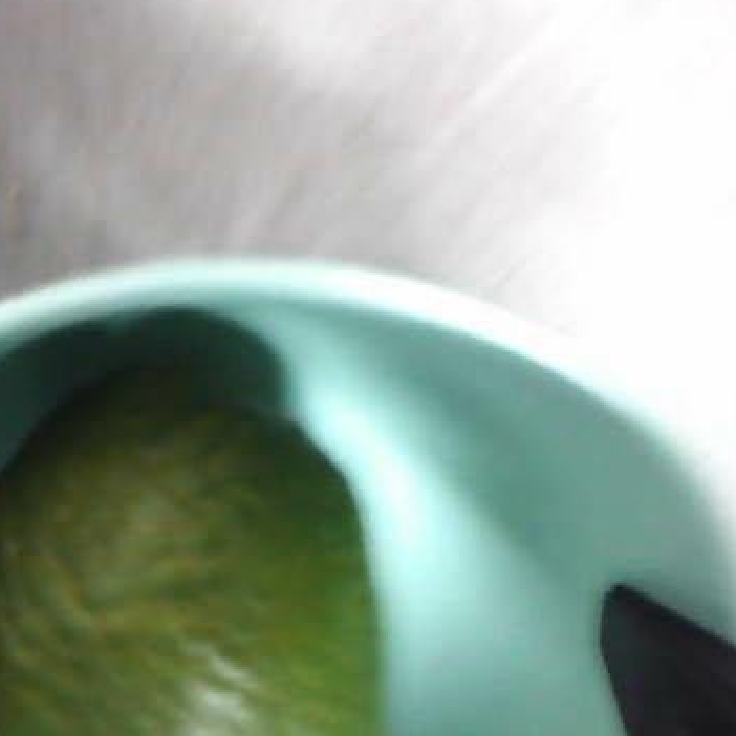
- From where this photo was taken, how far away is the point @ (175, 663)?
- 10.5 cm
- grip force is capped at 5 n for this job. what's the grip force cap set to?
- the grip force is capped at 5 n.
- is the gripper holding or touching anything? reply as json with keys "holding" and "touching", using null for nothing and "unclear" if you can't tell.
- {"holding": null, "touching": "unclear"}
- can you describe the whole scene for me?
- a pale teal bowl-like container sits on a blurry light grey surface, with a rounded green object inside it on the left. a dark pointed piece, probably a gripper finger, pokes in at the lower right. the picture is blurry and very bright toward the upper right.
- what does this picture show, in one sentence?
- a blurry close-up of a rounded green object inside a pale teal bowl-like container, with a dark tip at the lower right.
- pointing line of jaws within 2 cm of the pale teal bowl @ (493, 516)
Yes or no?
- no
